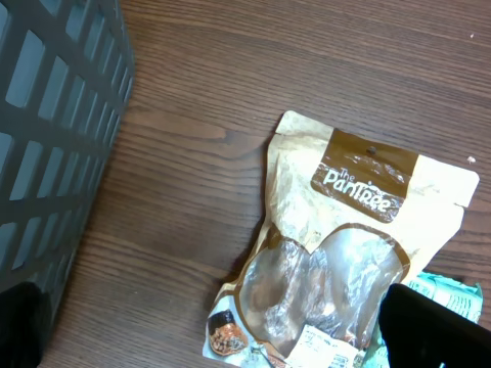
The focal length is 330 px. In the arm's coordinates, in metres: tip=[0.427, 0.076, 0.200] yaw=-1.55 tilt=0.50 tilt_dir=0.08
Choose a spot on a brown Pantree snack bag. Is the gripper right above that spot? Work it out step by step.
Brown Pantree snack bag: pixel (367, 200)
Spot straight below the gripper: (209, 232)
Gap right in the picture ≈ 0.126 m
Gap up in the picture ≈ 0.030 m
Picture right, in the arm's axes = (cos(yaw), sin(yaw)) = (cos(-1.55), sin(-1.55)) = (0.021, -1.000)
Picture up, in the arm's axes = (-sin(yaw), cos(yaw)) = (1.000, 0.021)
Move = gap right × picture right + gap up × picture up = 0.126 × (0.021, -1.000) + 0.030 × (1.000, 0.021) = (0.033, -0.125) m
Goal = tip + move = (0.427, 0.076) + (0.033, -0.125) = (0.460, -0.049) m
Distance to move = √(0.033² + (-0.125)²) = 0.129 m
Lined up (within 0.02 m)? 0.129 ≥ 0.02, so no
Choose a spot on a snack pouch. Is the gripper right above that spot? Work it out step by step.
Snack pouch: pixel (460, 296)
Spot straight below the gripper: (209, 232)
Gap right in the picture ≈ 0.201 m
Gap up in the picture ≈ -0.046 m
Picture right, in the arm's axes = (cos(yaw), sin(yaw)) = (cos(-1.55), sin(-1.55)) = (0.021, -1.000)
Picture up, in the arm's axes = (-sin(yaw), cos(yaw)) = (1.000, 0.021)
Move = gap right × picture right + gap up × picture up = 0.201 × (0.021, -1.000) + (-0.046) × (1.000, 0.021) = (-0.042, -0.202) m
Goal = tip + move = (0.427, 0.076) + (-0.042, -0.202) = (0.385, -0.126) m
Distance to move = √((-0.042)² + (-0.202)²) = 0.206 m
Lined up (within 0.02 m)? 0.206 ≥ 0.02, so no
